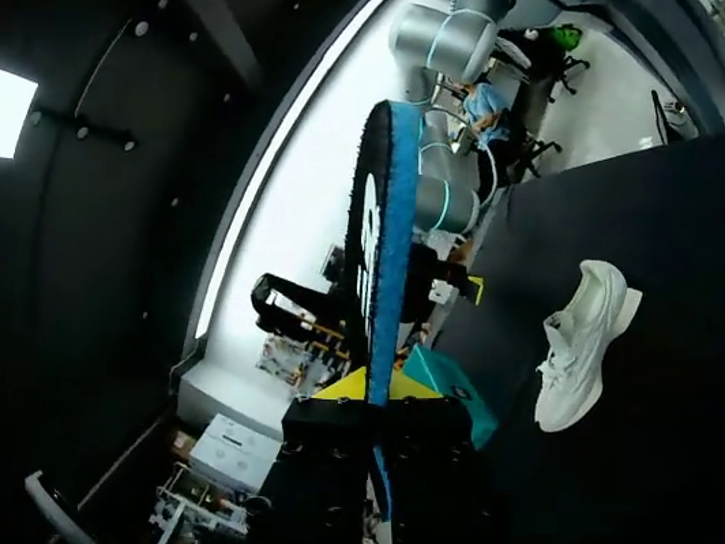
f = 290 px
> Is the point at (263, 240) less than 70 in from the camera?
No
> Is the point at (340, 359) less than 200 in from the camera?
Yes
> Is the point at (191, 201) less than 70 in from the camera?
No
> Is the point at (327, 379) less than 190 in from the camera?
Yes
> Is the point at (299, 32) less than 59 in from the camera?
No
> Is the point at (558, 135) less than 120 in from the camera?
Yes
